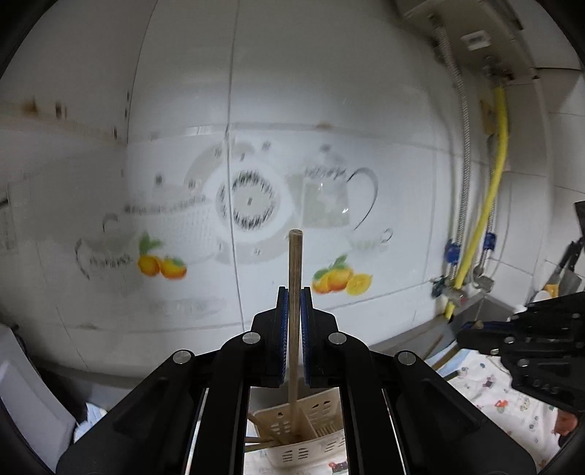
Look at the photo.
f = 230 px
Query: Out of the surface at x=149, y=109 and the surface at x=406, y=171, which one is the farther away?
Result: The more distant is the surface at x=406, y=171.
Query: The surface at x=260, y=384 and the surface at x=244, y=234: which of them is farther from the lens?
Result: The surface at x=244, y=234 is further.
Query: When you look at this photo, can you tell me which of the two, the surface at x=314, y=270 or the surface at x=124, y=150, is positioned farther away from the camera that took it?
Result: My answer is the surface at x=314, y=270.
Query: If you stretched a string from the surface at x=244, y=234 straight to the surface at x=192, y=218, how long would it be in inches?
Result: Roughly 2.6 inches in a straight line.
